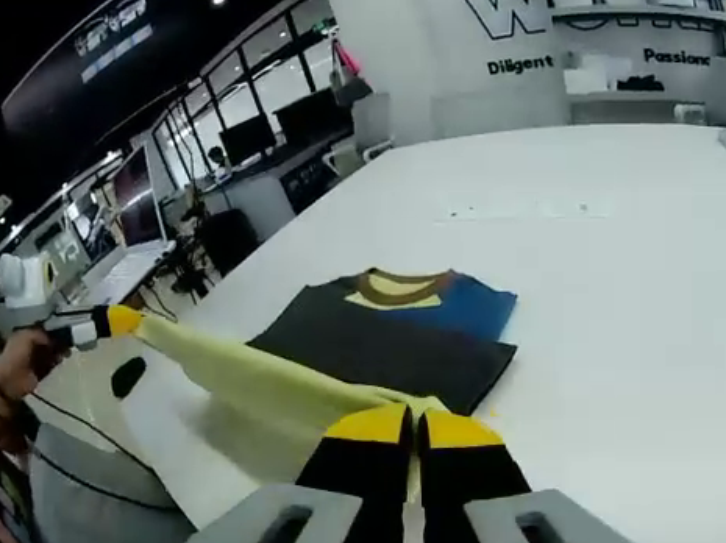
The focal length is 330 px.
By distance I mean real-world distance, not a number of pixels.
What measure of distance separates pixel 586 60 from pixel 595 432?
88.63 inches

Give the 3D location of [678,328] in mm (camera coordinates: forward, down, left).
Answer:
(199, 59, -290)

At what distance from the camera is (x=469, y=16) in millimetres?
1886

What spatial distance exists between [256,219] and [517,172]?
220.8 cm

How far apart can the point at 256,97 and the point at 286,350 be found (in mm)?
4521

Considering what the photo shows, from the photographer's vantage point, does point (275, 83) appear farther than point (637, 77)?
Yes

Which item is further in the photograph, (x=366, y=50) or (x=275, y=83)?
(x=275, y=83)

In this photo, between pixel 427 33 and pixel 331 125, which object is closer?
pixel 427 33

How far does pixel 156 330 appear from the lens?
0.282 metres

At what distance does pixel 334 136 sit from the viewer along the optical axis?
250.2 centimetres

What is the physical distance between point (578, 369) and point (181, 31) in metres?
4.734

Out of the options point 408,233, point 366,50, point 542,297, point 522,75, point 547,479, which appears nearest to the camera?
point 547,479

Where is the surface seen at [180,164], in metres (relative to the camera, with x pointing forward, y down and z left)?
(5.320, -1.937, 3.518)

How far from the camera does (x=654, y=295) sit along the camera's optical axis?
0.242 metres

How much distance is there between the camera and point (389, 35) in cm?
213.0

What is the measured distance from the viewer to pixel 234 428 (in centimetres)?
32.6

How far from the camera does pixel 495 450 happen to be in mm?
77

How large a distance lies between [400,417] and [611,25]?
2793mm

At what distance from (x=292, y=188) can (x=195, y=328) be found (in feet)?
6.065

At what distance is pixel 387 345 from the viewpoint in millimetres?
340

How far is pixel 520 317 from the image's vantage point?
31.0 cm

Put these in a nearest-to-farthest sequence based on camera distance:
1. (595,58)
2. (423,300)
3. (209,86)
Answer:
(423,300) → (595,58) → (209,86)

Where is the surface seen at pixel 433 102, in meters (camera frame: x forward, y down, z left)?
(1.163, -0.672, -0.262)
